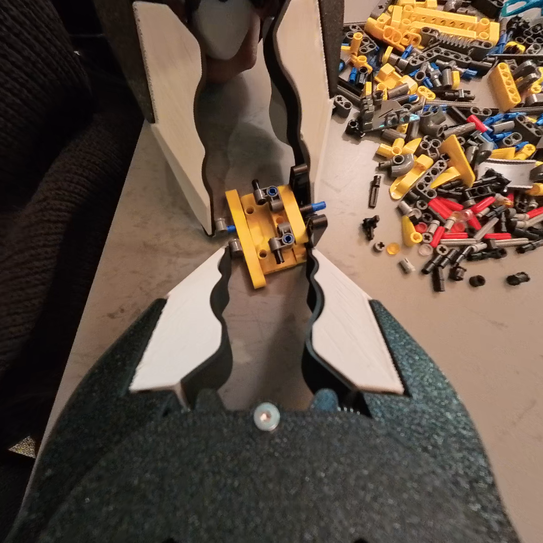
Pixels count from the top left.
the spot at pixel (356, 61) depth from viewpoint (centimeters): 18.4
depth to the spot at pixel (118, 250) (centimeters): 15.6
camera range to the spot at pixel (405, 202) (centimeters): 16.4
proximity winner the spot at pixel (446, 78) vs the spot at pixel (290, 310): spot at pixel (290, 310)
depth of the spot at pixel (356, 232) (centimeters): 16.0
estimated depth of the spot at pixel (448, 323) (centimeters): 14.7
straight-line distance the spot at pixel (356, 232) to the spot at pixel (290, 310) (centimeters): 7.2
